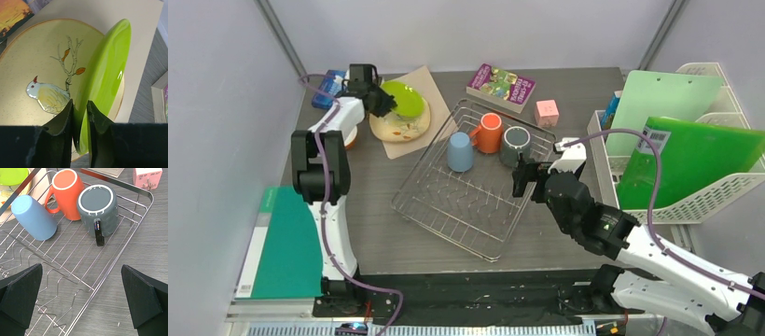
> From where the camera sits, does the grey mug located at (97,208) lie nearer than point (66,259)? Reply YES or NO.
YES
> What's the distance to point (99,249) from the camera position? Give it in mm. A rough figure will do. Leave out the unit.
355
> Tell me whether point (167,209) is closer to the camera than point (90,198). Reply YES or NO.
NO
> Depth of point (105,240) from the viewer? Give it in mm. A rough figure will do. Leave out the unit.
359
